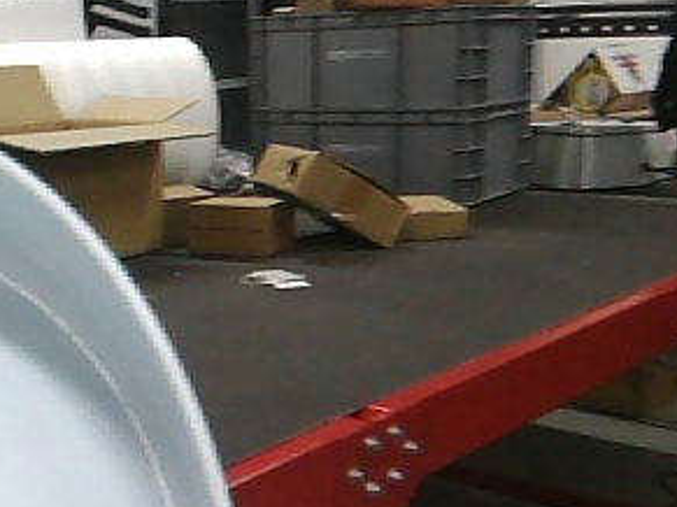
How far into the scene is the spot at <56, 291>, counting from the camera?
16.5 centimeters
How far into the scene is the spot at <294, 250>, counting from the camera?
138.1 centimeters
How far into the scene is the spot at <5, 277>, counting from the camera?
17.2 centimeters
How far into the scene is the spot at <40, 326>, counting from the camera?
17.0 centimeters
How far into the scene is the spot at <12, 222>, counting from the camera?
16.5 centimeters
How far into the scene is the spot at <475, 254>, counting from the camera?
136.6 centimeters
